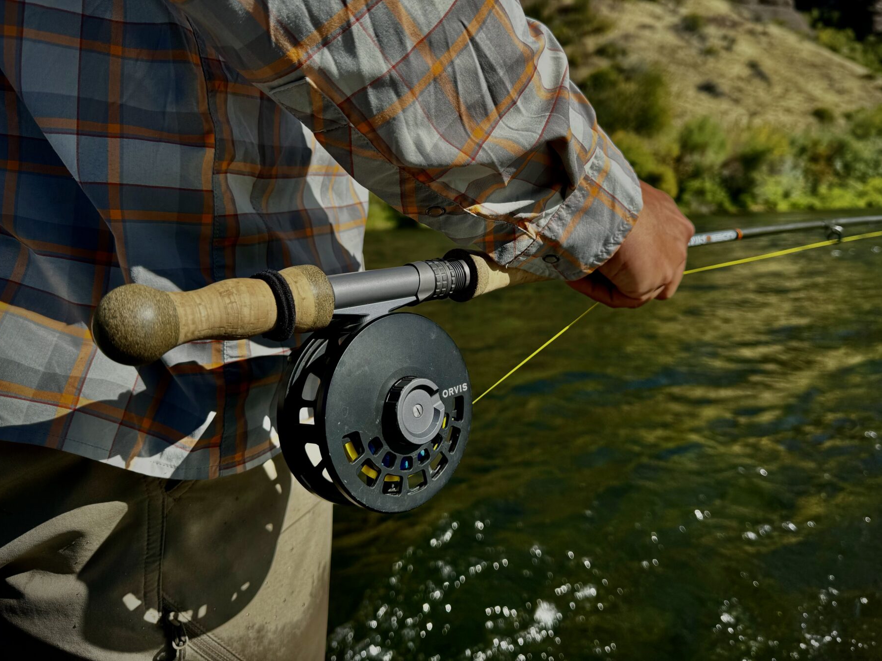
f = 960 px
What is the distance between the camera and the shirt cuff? Around 59.7 cm.
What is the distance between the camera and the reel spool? Around 55.8 cm.
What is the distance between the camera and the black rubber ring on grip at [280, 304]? Around 48.5 cm.
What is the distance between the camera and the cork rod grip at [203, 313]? Around 45.2 cm.
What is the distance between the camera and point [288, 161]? Around 57.5 cm.
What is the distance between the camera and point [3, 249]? Around 50.1 cm.
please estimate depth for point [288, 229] The camera is 58.2 cm from point [288, 229].
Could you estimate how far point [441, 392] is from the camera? Close to 58.8 cm.
